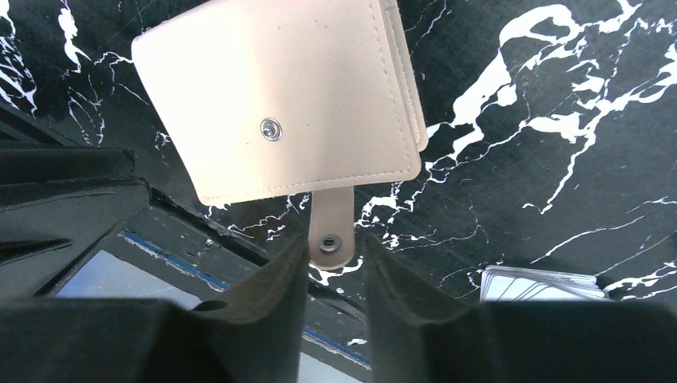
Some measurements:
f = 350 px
What's the lateral misalignment of the cream card holder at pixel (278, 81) relative to the jaws in metres? Answer in a sentence.
Laterally, the cream card holder lies away from the gripper tips by 0.018 meters left.

I want to know how far the cream card holder is from the camera. Report lengths in metres. Answer in a sentence.
From the look of it, the cream card holder is 0.115 meters from the camera.

